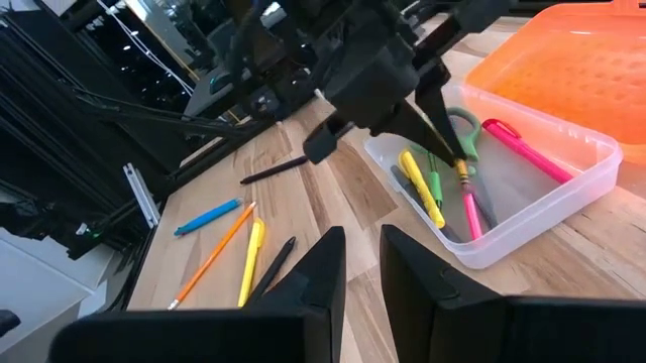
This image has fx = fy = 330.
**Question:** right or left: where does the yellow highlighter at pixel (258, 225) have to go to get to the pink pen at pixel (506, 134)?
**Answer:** right

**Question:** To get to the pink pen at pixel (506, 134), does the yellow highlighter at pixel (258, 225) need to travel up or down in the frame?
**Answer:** up

